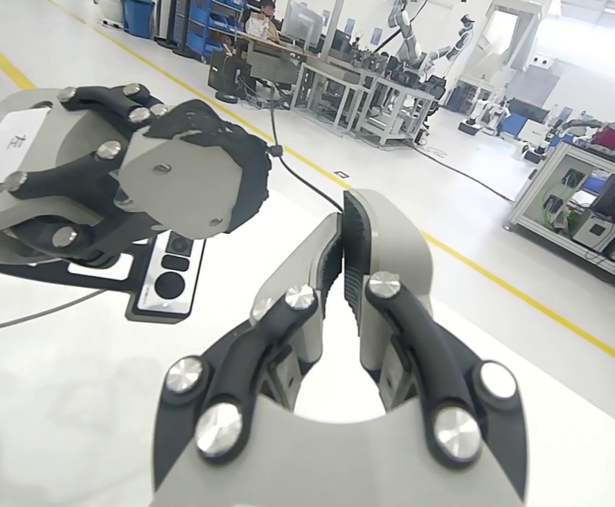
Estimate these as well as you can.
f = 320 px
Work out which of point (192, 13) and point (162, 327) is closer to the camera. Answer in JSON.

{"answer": "point (162, 327)"}

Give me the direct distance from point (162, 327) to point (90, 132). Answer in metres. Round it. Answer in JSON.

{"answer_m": 0.29}

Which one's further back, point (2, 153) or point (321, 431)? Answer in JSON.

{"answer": "point (2, 153)"}

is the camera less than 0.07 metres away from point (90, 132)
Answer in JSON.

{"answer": false}

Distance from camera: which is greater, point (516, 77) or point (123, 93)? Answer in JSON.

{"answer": "point (516, 77)"}

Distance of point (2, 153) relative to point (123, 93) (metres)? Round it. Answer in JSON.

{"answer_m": 0.05}

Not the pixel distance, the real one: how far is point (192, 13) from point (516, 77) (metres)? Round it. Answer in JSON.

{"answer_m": 5.47}

